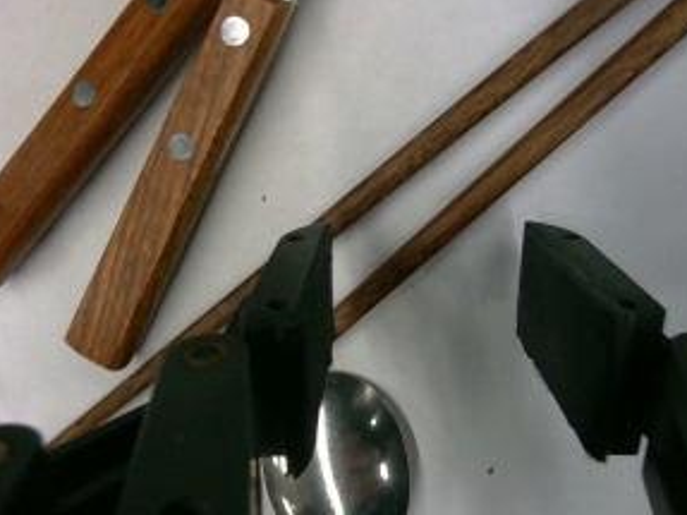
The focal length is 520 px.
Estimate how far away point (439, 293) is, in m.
0.12
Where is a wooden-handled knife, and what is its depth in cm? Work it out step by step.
Pixel: (219, 94)
Edge pixels: (162, 131), (225, 160)
Span in the image = √((225 - 162)² + (160 - 131)²) = 69 px
True span ≈ 1.4 cm
Depth = focal length × true span / span in the image = 520 × 1.4 / 69 = 10.6 cm
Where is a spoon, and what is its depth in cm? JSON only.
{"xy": [355, 477], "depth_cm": 13.0}
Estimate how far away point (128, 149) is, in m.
0.13
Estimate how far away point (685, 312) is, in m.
0.11
